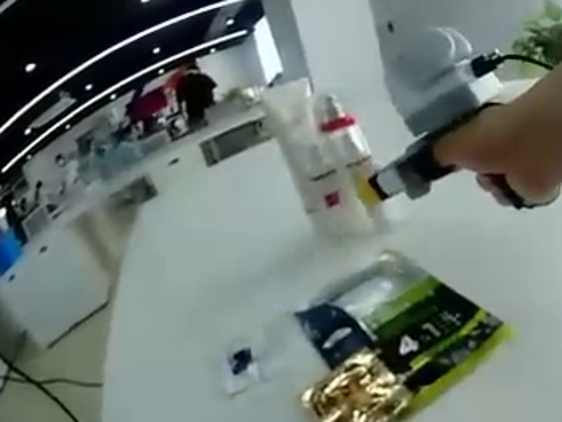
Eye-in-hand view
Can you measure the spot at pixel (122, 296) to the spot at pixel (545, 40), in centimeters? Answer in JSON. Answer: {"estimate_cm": 131.0}
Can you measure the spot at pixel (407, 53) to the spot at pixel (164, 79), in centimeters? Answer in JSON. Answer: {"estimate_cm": 532.3}
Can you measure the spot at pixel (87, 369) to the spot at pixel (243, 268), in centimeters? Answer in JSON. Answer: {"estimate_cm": 199.2}
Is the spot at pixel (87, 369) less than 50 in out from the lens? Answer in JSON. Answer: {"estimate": false}
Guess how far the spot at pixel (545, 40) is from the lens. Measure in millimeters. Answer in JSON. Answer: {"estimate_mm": 772}
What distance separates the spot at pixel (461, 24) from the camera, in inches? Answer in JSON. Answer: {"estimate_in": 89.6}
